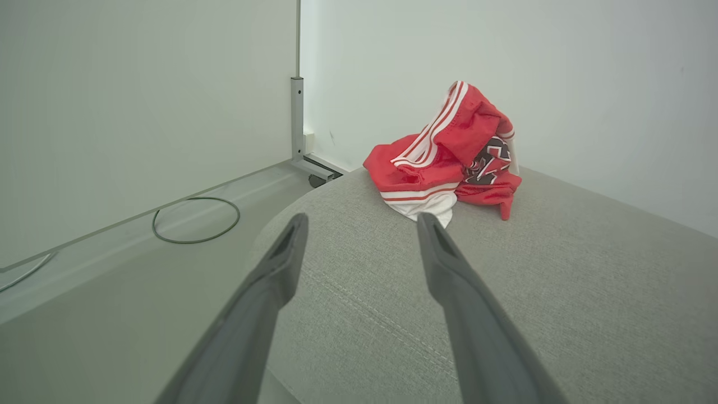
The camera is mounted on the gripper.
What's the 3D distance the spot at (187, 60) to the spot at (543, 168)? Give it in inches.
36.3 inches

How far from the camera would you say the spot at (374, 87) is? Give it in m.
0.872 metres

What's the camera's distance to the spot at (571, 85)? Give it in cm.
58.7 centimetres

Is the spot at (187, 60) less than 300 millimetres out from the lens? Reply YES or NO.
NO

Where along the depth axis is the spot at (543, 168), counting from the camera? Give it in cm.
67.7 centimetres

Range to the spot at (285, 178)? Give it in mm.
1141 millimetres

